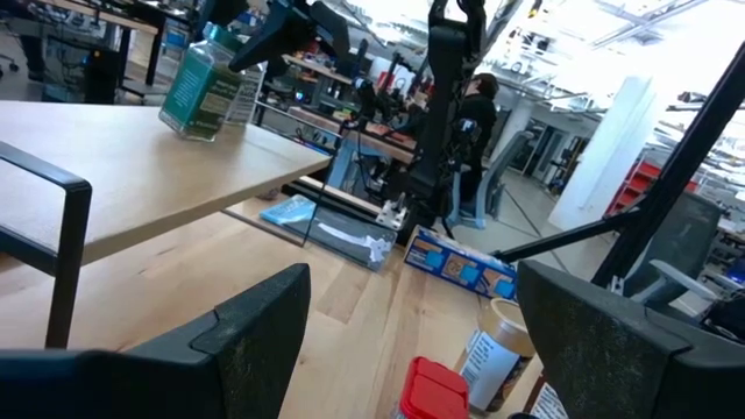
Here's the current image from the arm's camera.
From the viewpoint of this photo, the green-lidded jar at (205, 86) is 13.8 inches away.
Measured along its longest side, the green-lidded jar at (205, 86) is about 4.3 inches.
